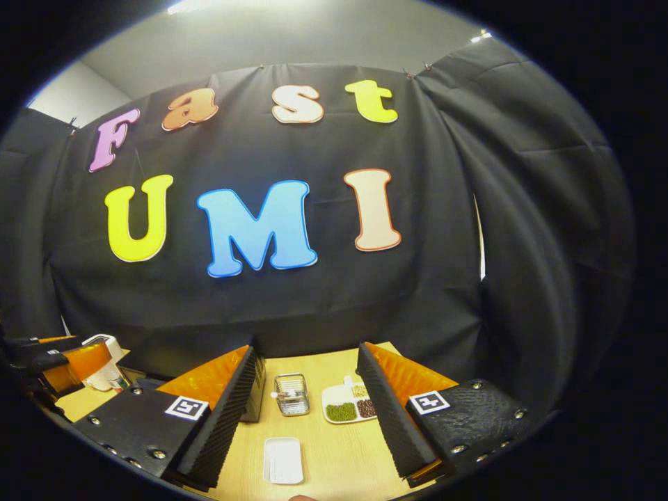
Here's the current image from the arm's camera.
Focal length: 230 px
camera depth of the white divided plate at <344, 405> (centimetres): 39.7
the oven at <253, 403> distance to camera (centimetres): 34.8
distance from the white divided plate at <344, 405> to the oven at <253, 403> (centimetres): 20.7
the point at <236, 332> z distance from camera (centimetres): 50.1
